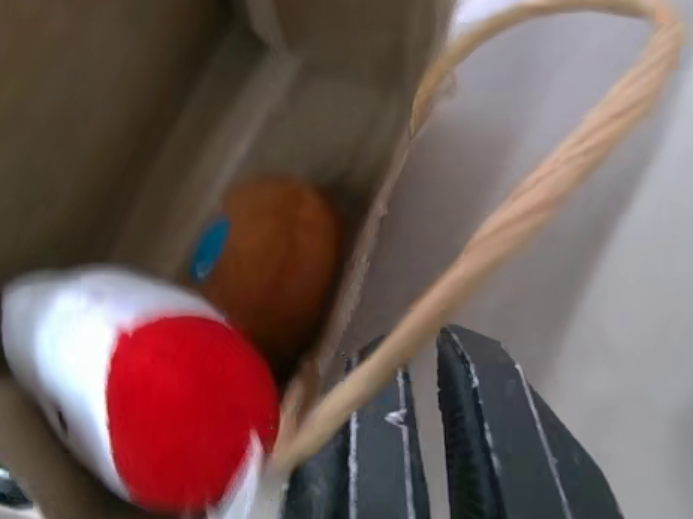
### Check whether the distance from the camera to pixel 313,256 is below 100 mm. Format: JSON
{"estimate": false}

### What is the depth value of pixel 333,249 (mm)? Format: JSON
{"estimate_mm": 215}

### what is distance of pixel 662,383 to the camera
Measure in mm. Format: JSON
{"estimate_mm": 125}

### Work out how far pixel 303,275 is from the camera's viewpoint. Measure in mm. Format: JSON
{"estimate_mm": 207}

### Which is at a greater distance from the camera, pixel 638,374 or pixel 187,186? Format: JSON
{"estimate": "pixel 187,186"}

